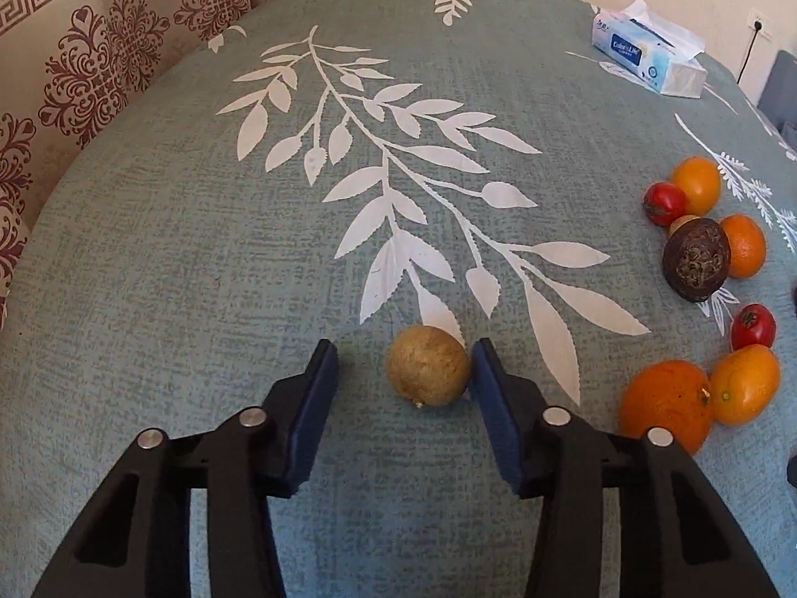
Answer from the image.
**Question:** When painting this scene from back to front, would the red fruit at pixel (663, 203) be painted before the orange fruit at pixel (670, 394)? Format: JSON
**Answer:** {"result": "yes"}

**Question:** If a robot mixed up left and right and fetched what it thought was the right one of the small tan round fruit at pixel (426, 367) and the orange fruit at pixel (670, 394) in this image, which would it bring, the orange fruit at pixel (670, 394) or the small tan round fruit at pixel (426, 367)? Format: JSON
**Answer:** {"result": "the small tan round fruit"}

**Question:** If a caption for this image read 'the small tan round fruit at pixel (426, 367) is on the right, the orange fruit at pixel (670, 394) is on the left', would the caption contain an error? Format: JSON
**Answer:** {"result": "yes"}

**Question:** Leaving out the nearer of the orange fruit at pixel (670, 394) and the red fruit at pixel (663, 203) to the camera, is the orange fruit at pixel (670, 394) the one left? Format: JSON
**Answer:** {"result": "no"}

